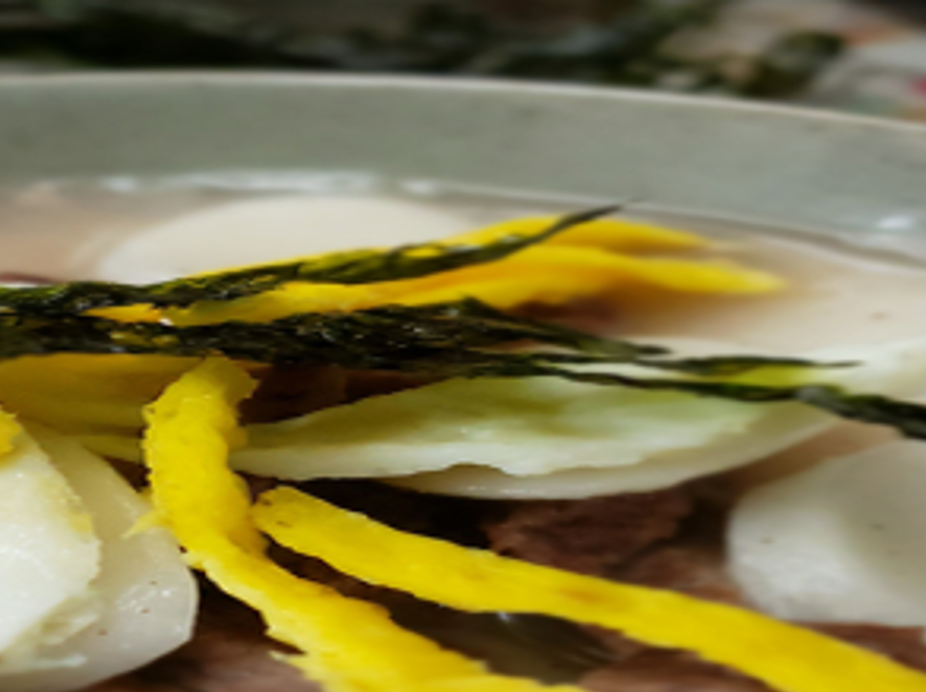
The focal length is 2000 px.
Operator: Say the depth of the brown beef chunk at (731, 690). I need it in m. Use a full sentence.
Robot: The photo places the brown beef chunk at (731, 690) at a depth of 0.109 m.
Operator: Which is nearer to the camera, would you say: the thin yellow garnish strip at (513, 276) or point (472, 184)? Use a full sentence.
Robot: In the depth comparison of the thin yellow garnish strip at (513, 276) and point (472, 184), the closer one is the thin yellow garnish strip at (513, 276).
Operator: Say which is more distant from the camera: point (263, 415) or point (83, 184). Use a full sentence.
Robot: Between point (83, 184) and point (263, 415), the one that lies farther from the camera is point (83, 184).
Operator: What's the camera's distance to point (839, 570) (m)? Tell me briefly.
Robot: Point (839, 570) has a depth from the camera of 0.119 m.
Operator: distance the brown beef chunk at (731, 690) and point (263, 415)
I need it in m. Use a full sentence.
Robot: The distance separating the brown beef chunk at (731, 690) and point (263, 415) is roughly 0.032 m.
